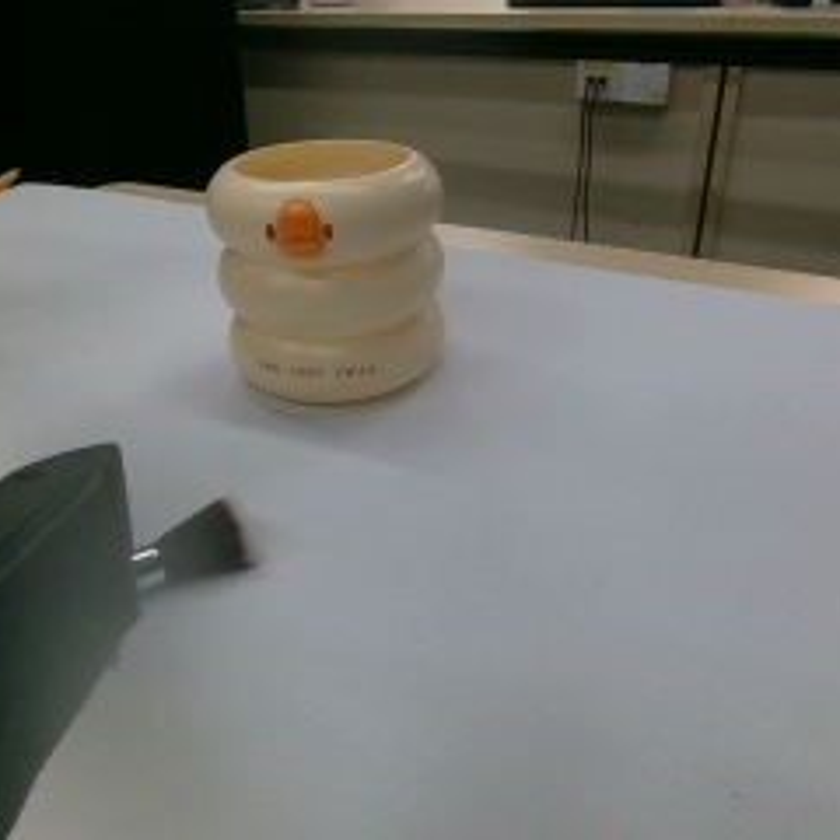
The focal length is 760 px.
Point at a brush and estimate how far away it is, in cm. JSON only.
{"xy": [201, 551], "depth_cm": 25.0}
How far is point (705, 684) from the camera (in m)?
0.211
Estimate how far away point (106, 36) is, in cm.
129.0
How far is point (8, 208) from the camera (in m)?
0.636
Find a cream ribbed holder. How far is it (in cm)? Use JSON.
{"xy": [323, 204], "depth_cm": 29.3}
